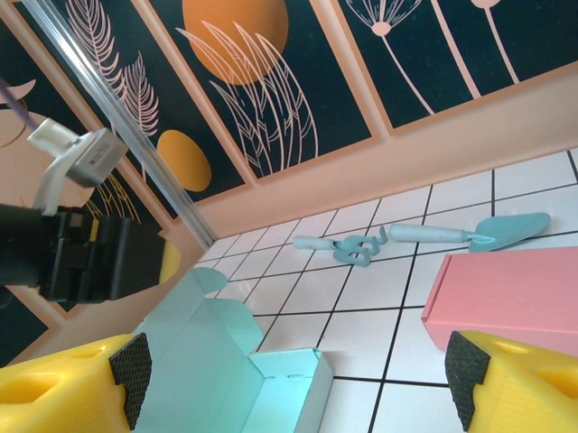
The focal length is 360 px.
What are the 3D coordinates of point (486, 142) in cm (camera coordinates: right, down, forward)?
(33.3, -13.2, 59.7)

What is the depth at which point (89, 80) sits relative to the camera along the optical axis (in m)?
0.871

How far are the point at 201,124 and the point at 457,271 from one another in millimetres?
672

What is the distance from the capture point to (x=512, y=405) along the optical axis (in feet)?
0.219

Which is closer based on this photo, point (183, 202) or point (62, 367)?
point (62, 367)

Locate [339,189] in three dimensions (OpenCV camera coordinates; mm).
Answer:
(110, -66, 779)

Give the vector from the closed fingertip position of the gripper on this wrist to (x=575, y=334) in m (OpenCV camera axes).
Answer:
(0.208, 0.049, 0.166)

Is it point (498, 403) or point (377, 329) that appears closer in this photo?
point (498, 403)

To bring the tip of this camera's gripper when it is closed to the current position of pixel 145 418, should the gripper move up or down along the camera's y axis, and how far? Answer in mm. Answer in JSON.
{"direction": "down", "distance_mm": 138}

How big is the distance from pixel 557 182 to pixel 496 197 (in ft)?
0.244

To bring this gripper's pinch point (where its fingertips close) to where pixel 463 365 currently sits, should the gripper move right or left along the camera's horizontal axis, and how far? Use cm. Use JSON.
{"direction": "right", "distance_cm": 4.0}

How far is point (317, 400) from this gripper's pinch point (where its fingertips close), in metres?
0.308

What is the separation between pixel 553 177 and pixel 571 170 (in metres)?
0.022

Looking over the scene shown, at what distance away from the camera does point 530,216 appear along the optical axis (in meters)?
0.426

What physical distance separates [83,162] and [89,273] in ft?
0.279

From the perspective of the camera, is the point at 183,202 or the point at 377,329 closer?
the point at 377,329

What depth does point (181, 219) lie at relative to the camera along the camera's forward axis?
1023mm

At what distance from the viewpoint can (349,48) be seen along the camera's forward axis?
60.8cm

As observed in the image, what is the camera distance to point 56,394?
0.203 ft

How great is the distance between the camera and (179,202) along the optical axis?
39.64 inches

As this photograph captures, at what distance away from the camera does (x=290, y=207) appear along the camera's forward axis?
872mm

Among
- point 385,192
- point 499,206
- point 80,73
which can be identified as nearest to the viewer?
point 499,206

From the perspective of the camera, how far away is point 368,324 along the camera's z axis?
0.436m

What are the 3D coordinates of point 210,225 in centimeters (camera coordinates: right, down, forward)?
(-22.8, 1.4, 104.6)

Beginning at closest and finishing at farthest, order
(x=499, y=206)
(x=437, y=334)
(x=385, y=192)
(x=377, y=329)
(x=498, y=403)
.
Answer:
(x=498, y=403), (x=437, y=334), (x=377, y=329), (x=499, y=206), (x=385, y=192)

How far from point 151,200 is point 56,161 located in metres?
0.724

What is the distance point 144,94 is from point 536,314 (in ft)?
2.925
